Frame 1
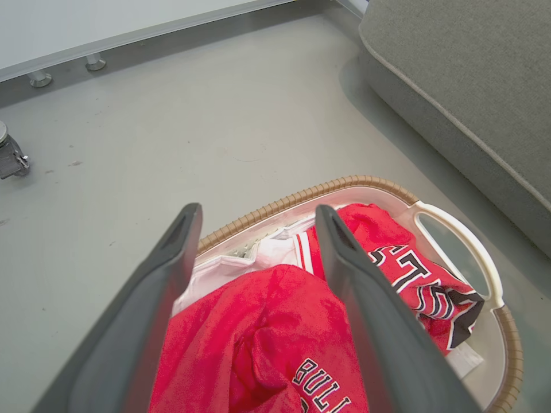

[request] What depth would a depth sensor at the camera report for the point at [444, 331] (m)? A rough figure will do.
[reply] About 0.27m
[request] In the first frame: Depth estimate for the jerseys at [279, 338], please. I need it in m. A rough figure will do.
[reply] About 0.24m
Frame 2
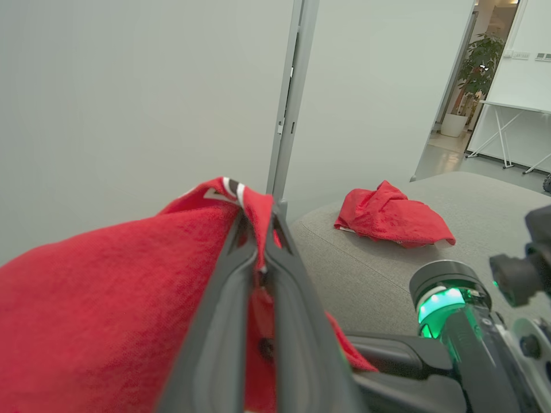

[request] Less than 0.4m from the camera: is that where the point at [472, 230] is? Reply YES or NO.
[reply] NO
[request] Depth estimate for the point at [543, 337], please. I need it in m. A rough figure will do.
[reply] About 0.10m
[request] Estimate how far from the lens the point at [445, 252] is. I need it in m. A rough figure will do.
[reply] About 0.53m
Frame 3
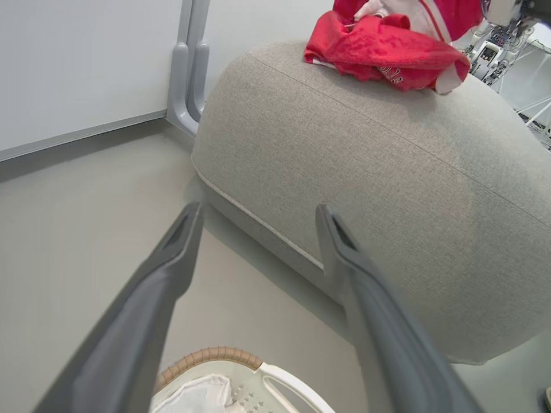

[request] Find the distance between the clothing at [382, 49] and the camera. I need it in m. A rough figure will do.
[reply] About 0.32m
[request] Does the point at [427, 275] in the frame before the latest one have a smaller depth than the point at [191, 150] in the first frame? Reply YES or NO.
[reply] YES
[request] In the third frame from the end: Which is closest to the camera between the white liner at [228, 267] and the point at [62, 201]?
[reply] The white liner at [228, 267]
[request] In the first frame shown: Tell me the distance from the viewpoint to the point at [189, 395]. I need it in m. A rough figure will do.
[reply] About 0.18m
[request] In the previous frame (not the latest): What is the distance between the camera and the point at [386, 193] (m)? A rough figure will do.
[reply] About 0.53m
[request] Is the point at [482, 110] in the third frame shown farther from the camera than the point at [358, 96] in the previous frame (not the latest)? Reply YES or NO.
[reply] NO
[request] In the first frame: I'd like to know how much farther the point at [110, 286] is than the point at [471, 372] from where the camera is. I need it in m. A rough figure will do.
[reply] About 0.08m
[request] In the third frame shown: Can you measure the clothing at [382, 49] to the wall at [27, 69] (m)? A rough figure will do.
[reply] About 0.49m
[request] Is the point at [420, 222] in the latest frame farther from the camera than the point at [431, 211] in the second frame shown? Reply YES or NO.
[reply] NO
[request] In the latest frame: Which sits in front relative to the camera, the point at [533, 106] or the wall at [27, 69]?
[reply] The wall at [27, 69]
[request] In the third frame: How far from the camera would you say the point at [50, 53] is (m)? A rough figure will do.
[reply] About 0.38m
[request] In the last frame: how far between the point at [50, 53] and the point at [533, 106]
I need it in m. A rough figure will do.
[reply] About 4.01m
